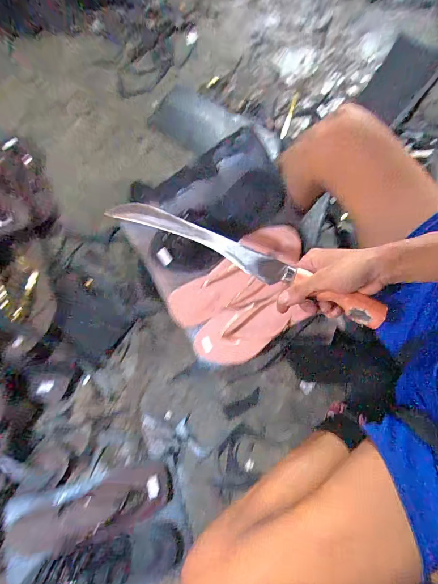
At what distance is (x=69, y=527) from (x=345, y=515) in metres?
0.423

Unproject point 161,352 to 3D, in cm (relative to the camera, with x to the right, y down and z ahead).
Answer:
(-9.9, 11.4, 60.1)

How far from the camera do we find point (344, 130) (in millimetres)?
433

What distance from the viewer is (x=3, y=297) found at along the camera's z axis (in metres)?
0.648

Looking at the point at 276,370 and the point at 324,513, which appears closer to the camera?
the point at 324,513

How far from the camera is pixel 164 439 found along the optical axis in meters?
0.549

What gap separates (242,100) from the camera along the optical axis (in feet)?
2.601

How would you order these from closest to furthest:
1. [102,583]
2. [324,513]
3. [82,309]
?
[324,513]
[102,583]
[82,309]

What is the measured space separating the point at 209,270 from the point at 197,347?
142 mm

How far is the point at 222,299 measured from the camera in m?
0.555

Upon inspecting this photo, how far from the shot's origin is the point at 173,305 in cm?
59.2

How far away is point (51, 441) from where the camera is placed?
59.3 centimetres

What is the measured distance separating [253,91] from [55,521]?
0.942 meters

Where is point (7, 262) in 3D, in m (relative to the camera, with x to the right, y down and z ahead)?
(-0.383, -0.048, 0.675)

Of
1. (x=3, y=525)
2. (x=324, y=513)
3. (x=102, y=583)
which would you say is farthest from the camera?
(x=3, y=525)

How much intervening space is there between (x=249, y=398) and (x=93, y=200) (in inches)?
20.68

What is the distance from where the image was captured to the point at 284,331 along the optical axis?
21.14 inches

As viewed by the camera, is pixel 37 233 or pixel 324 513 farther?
pixel 37 233

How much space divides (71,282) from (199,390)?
1.099 feet

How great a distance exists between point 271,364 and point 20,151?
0.697 metres

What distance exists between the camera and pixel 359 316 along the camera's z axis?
0.368m

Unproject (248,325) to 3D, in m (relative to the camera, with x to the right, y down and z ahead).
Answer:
(0.056, 0.060, 0.552)

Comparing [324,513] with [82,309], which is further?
[82,309]
